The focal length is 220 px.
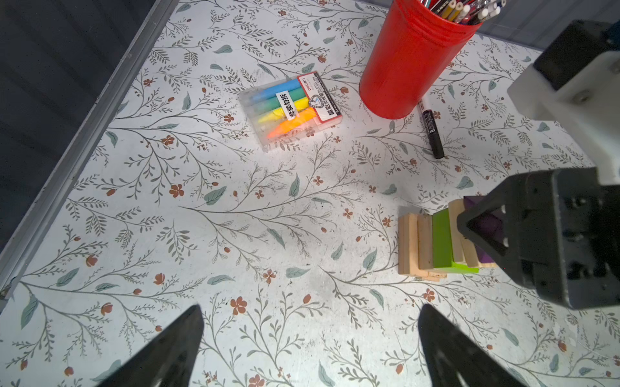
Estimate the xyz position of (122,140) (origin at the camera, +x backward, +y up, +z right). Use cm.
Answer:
(-31.0, 7.1, -26.8)

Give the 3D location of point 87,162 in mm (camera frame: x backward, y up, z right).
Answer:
(-294, 40, -302)

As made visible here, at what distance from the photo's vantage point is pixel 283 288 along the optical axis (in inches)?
10.80

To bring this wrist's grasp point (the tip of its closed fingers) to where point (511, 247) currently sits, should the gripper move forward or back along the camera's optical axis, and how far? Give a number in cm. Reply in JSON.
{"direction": "forward", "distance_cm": 5.4}

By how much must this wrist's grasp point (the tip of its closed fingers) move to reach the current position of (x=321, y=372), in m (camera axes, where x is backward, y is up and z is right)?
(-0.157, -0.142, 0.014)

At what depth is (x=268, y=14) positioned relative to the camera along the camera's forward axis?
1.389 ft

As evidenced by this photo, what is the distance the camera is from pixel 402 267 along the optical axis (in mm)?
290

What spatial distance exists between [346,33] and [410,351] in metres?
0.511

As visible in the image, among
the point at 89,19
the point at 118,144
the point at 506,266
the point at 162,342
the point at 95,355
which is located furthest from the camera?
the point at 89,19

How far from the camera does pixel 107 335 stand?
23.8cm

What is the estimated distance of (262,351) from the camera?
0.251 meters

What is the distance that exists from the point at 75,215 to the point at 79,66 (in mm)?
233

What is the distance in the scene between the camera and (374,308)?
280mm

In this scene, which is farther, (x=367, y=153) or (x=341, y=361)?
(x=367, y=153)

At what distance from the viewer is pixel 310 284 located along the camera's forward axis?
0.917 feet

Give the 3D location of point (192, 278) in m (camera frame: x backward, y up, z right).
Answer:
(-0.266, -0.096, -0.144)

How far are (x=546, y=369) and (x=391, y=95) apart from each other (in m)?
0.402

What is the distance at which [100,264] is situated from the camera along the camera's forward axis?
25.9cm

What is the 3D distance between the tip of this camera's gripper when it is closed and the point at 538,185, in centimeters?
15.1

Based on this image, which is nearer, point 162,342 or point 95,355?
point 162,342

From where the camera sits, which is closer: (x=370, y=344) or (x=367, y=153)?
(x=370, y=344)

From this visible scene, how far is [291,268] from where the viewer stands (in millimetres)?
283

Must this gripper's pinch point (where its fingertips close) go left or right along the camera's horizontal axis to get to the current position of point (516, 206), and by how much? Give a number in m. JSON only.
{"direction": "right", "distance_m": 0.138}

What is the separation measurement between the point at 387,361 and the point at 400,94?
341mm

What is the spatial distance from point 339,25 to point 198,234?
44.5 centimetres

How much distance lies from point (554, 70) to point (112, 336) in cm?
44.1

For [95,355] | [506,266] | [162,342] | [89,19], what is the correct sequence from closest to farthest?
[162,342] < [506,266] < [95,355] < [89,19]
